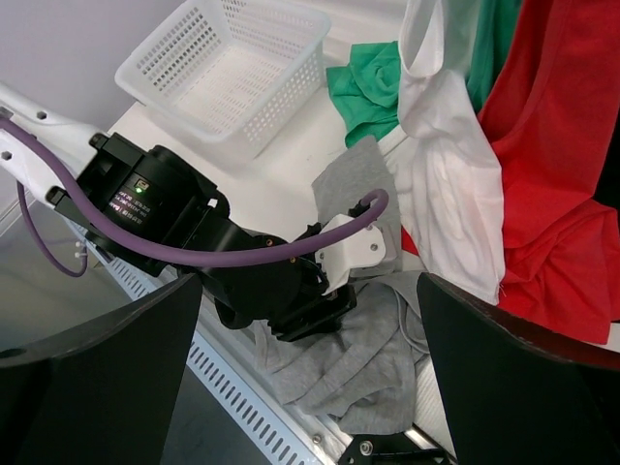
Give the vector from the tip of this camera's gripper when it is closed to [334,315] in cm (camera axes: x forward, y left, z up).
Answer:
(19.5, -2.3, -5.3)

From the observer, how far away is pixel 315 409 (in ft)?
1.321

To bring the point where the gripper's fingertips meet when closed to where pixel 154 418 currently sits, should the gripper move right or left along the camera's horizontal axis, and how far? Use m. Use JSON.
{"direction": "left", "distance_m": 0.044}

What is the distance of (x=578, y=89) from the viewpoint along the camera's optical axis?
0.860 feet

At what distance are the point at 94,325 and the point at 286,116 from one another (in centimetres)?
55.5

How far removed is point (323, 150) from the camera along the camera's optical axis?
1.908 ft

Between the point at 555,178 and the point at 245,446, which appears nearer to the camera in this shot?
the point at 555,178

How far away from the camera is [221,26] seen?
0.745m

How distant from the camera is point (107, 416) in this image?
83 mm

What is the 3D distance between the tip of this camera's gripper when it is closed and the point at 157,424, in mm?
70

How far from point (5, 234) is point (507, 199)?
2.957 ft

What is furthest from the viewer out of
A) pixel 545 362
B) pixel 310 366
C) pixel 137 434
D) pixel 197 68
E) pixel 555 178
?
pixel 197 68

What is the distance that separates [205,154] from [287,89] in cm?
19.3

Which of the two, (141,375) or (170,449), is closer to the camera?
(141,375)

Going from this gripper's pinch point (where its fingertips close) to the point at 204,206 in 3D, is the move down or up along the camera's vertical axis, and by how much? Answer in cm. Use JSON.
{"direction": "up", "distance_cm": 4.0}

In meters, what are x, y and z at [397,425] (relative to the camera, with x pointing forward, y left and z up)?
(0.380, -0.088, -0.191)

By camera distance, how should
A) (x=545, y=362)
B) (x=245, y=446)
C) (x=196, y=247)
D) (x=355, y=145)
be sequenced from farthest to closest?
(x=355, y=145) > (x=245, y=446) > (x=196, y=247) > (x=545, y=362)

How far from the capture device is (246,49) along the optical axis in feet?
2.435

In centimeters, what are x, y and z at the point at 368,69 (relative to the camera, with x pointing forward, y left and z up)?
(60.0, -9.2, 26.8)

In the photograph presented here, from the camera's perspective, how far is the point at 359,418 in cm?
39.5

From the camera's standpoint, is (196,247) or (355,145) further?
(355,145)

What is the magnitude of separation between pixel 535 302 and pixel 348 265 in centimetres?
21.5

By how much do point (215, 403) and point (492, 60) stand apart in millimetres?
468

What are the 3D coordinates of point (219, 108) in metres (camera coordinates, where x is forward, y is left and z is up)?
(0.701, 0.171, 0.241)

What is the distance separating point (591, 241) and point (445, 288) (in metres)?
0.330

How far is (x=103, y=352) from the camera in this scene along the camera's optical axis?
0.267 ft

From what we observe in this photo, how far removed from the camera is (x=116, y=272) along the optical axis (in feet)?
2.001
